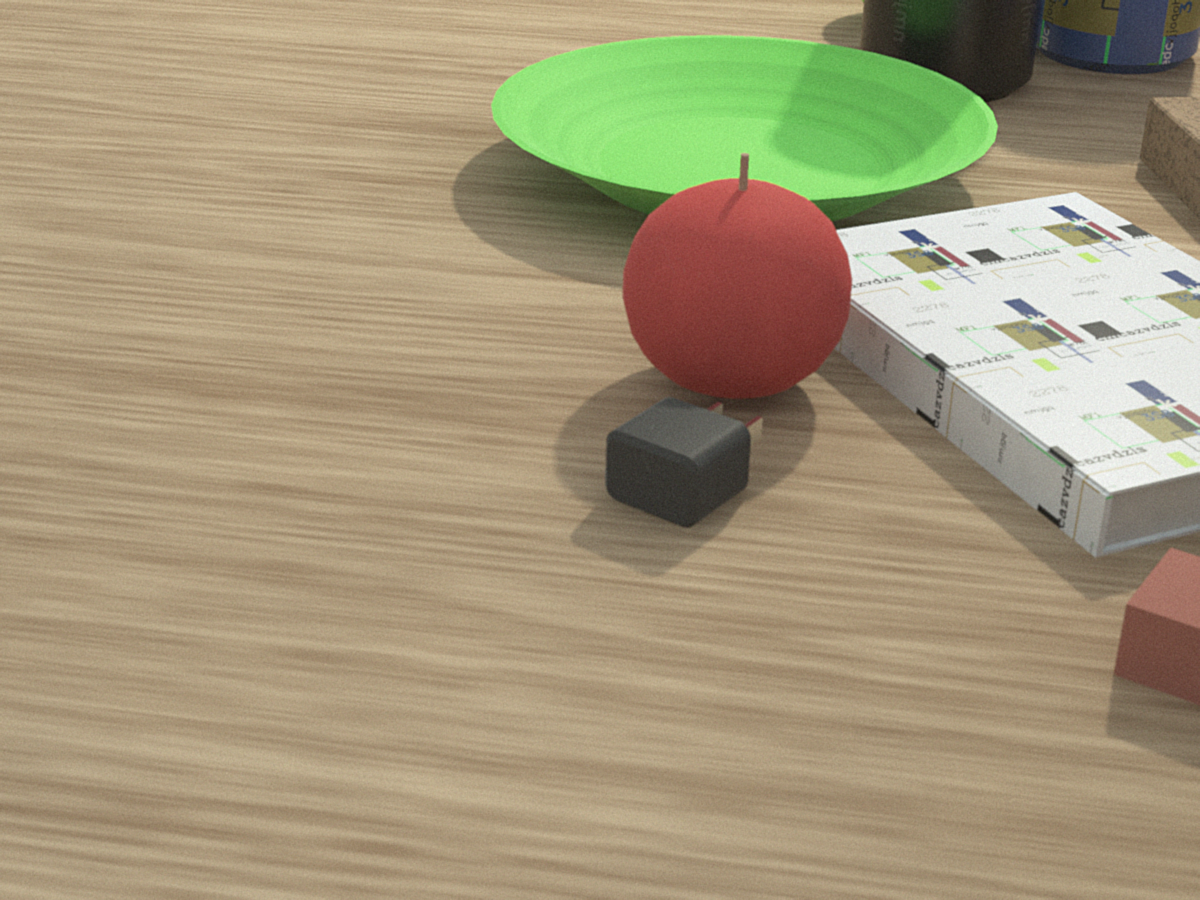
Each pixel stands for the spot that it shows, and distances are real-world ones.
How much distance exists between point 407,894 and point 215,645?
0.095 m

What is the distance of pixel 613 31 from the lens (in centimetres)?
85.8

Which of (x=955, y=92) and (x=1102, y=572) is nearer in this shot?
(x=1102, y=572)

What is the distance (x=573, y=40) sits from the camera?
0.844 m

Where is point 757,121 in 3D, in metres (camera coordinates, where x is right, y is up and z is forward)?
(0.062, 0.129, 0.741)

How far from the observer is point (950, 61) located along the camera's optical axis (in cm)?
76.3

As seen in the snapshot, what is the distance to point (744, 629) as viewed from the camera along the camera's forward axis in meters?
0.439

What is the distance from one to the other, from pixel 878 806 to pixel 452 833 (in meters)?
0.086

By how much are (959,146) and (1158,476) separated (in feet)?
0.780

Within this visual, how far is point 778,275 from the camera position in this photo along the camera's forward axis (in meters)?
0.505

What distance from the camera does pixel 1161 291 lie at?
56.8cm

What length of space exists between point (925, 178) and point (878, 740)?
0.911 ft

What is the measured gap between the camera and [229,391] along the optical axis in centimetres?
53.9

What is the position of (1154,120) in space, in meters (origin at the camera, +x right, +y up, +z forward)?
(0.207, 0.123, 0.706)

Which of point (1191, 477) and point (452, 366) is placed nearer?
point (1191, 477)

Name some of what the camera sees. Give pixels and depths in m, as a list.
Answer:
- charger (679, 460): 0.468 m

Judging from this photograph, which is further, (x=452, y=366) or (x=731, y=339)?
(x=452, y=366)

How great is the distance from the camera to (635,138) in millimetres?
720
